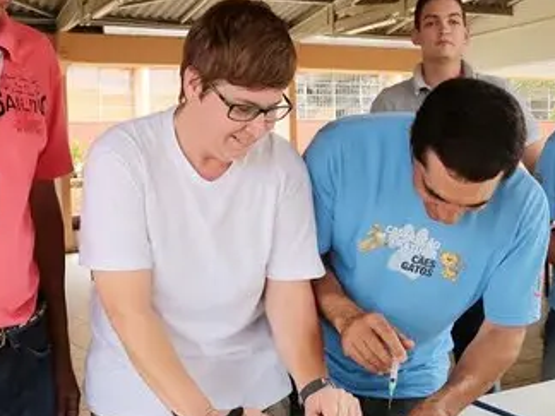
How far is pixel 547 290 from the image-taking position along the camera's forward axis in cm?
251

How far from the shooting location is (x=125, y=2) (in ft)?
28.9

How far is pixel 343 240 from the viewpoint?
5.18 ft

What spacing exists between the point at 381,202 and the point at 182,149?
0.41 metres

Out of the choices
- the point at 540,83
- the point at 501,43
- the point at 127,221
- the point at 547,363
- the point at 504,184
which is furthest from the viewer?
the point at 540,83

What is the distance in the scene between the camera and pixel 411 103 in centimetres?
277

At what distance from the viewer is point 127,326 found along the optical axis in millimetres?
1223

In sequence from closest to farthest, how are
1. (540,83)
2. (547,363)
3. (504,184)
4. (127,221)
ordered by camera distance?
(127,221)
(504,184)
(547,363)
(540,83)

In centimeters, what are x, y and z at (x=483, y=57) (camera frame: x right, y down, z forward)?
(298, -218, 1253)

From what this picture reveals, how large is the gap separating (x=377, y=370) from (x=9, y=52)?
803 millimetres

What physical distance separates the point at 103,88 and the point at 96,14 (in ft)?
24.6

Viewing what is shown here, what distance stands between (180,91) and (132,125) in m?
0.09

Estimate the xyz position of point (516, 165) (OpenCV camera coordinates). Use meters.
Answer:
(0.36, -0.06, 1.32)

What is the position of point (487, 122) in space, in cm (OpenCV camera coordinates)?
(30, -12, 126)

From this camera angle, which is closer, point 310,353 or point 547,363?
point 310,353

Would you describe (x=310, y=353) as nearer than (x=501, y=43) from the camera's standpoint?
Yes

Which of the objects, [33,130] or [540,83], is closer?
[33,130]

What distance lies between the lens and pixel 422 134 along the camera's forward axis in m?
1.34

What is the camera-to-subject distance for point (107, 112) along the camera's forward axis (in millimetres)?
16140

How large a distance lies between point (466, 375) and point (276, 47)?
665 mm

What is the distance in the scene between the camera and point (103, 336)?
142 centimetres

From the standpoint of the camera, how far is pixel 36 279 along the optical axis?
4.70ft

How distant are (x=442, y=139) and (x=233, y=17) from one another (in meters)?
0.36
